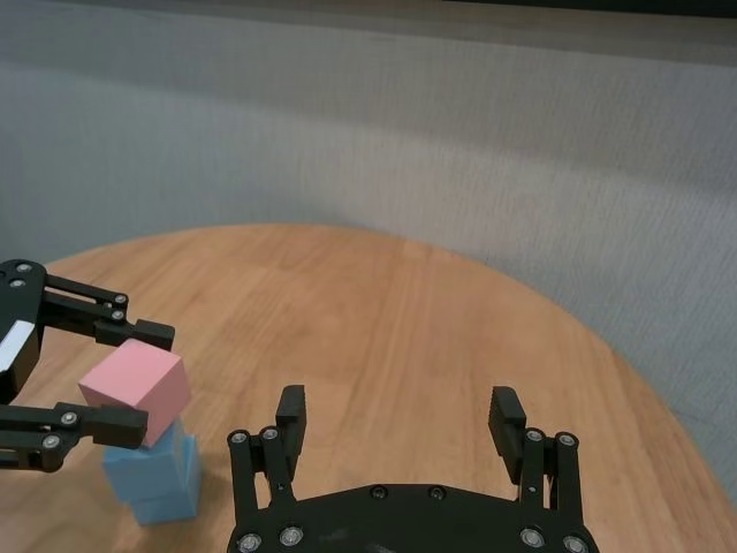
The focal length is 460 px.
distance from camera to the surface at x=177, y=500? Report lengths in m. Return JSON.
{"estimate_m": 0.231}

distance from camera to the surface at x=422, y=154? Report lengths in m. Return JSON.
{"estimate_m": 0.473}

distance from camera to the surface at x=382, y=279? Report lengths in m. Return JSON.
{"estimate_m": 0.451}

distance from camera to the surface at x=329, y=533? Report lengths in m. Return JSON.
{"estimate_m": 0.099}

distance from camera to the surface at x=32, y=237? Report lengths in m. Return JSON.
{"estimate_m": 0.950}

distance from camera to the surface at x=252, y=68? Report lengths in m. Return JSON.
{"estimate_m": 0.517}

